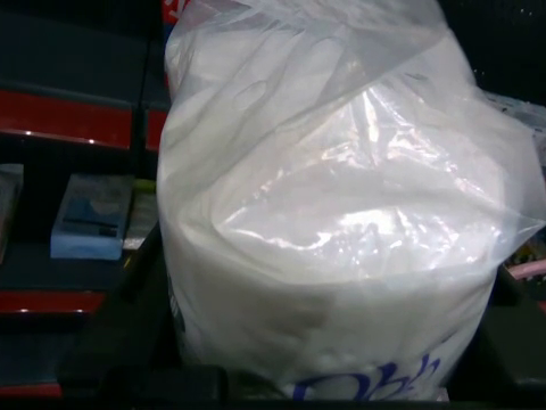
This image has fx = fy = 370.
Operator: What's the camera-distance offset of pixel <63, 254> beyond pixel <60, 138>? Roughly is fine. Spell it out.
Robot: thirty-one centimetres
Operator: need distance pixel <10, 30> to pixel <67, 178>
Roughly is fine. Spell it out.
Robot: forty-two centimetres
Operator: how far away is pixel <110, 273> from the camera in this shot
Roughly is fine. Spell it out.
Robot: sixty-nine centimetres
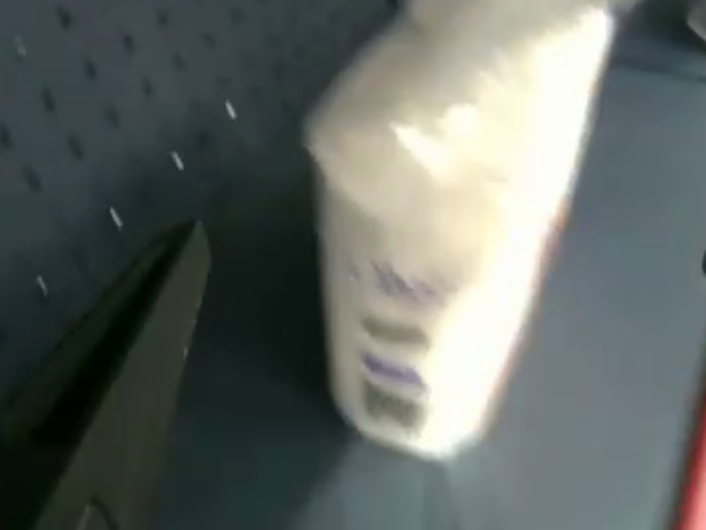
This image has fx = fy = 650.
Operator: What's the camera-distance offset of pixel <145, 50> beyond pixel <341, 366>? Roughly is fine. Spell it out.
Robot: nine centimetres
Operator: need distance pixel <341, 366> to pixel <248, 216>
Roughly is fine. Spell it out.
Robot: sixteen centimetres
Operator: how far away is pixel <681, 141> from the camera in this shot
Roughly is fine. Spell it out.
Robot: thirty-nine centimetres
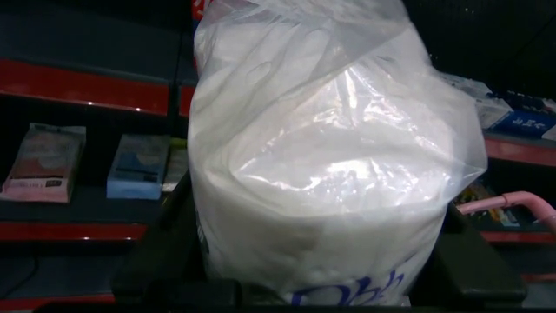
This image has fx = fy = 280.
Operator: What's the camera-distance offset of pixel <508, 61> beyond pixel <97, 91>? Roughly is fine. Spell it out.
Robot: forty-four centimetres
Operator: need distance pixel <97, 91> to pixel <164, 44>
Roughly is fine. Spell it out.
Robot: twelve centimetres
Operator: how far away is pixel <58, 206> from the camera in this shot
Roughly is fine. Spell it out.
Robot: sixty-three centimetres
